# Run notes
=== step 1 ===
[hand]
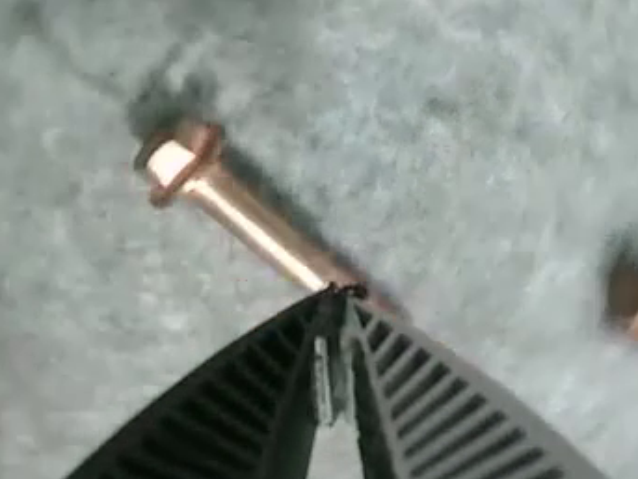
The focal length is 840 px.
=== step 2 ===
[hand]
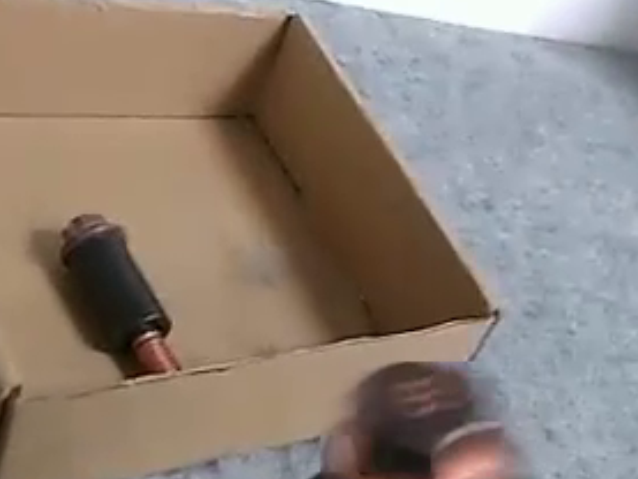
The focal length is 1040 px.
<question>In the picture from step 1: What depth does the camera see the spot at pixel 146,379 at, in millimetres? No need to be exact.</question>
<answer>approximately 181 millimeters</answer>
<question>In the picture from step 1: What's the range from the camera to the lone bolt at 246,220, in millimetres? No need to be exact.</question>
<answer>approximately 170 millimeters</answer>
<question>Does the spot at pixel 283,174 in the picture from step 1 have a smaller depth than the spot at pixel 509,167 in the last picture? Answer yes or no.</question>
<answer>yes</answer>
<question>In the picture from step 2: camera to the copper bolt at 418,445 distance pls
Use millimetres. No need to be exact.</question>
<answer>approximately 107 millimeters</answer>
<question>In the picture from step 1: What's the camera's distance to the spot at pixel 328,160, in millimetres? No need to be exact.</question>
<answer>approximately 181 millimeters</answer>
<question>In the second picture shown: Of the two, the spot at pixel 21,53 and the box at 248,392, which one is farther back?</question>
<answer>the spot at pixel 21,53</answer>
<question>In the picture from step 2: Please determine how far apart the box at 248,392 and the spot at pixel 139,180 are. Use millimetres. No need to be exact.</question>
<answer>approximately 111 millimeters</answer>
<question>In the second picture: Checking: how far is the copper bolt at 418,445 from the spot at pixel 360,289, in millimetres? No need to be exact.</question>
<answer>approximately 256 millimeters</answer>
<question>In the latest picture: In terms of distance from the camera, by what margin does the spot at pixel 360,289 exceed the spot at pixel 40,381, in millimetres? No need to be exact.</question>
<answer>approximately 72 millimeters</answer>
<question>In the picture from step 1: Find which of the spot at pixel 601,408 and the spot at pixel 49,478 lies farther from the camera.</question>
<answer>the spot at pixel 601,408</answer>
